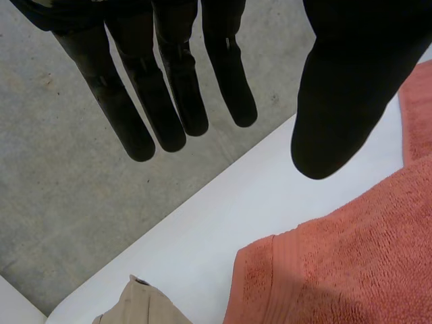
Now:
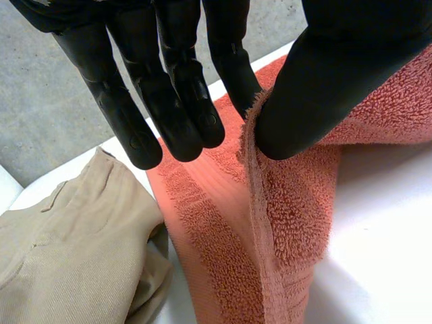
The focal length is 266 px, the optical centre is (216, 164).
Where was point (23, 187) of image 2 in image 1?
[46, 315]
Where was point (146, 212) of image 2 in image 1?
out of view
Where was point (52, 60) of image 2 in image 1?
[71, 184]
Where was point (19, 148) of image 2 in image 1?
[41, 274]
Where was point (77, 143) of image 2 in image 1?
[98, 257]
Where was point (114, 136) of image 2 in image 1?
[133, 243]
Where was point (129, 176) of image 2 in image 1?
[168, 306]
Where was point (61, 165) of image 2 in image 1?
[83, 283]
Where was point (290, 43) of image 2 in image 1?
[280, 126]
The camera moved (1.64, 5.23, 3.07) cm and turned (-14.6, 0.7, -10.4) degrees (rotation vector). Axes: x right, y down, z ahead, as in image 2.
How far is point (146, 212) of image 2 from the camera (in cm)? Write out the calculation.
Same point in image 1: out of view, so can't triangulate
Depth ≈ 20.8 cm
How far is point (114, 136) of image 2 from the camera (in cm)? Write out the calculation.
Same point in image 1: (133, 243)
Lens distortion: small
Without the rotation = (133, 243) rotated by (14.6, -0.7, 10.4) degrees = (126, 158)
Disparity in y = 158 − 136 = 22 px
Pixels from centre = 158 − 164 = -6 px
Depth = (focal length × move down − pixels from centre × move ahead) / disparity = (266 × 5.23 − (-6) × 3.07) / 22 = (1391.18 − (-18.42)) / 22 = 1409.6 / 22 = 64.1 cm
